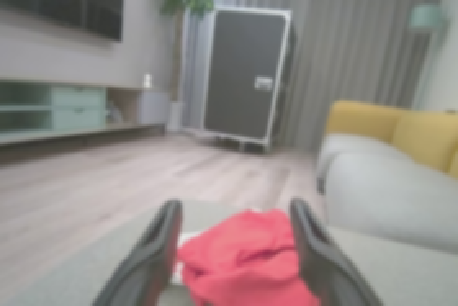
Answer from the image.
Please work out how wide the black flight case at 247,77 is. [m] around 0.74 meters
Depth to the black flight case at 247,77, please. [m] around 2.55 meters
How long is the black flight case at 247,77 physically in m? around 1.17 meters
